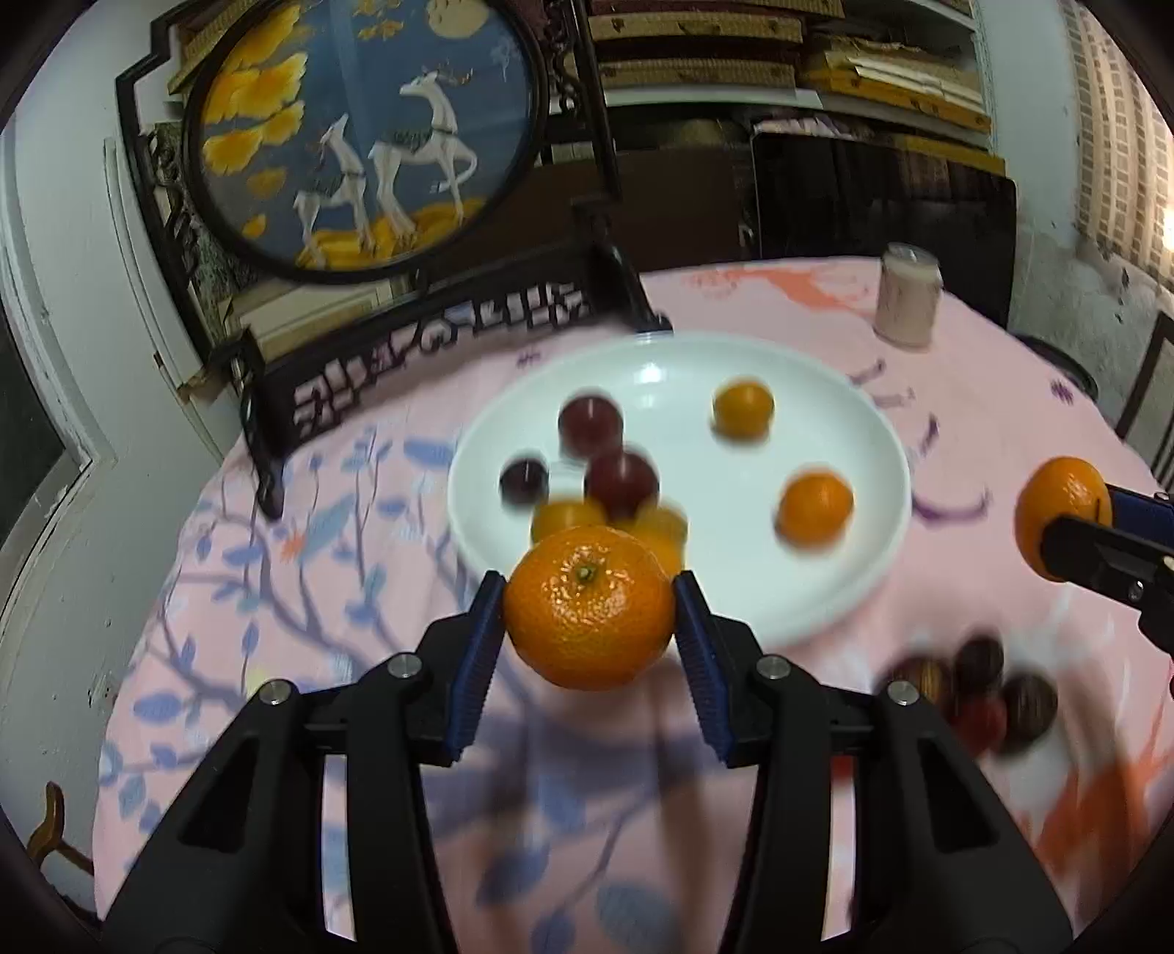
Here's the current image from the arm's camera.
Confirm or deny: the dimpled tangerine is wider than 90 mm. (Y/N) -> N
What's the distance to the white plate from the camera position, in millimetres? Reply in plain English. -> About 161 mm from the camera.
